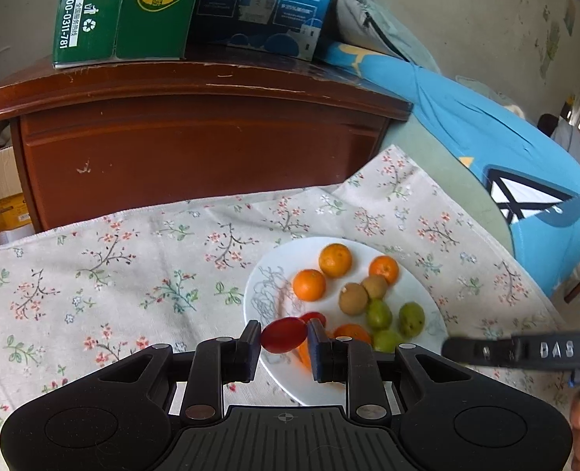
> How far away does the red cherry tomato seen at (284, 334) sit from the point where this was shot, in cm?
14.7 cm.
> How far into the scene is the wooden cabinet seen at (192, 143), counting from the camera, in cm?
26.8 cm.
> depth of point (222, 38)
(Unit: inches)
16.1 in.
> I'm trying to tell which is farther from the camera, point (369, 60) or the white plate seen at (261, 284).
Point (369, 60).
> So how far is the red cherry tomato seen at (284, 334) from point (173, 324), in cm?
10.9 cm.
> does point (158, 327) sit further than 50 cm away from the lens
No.
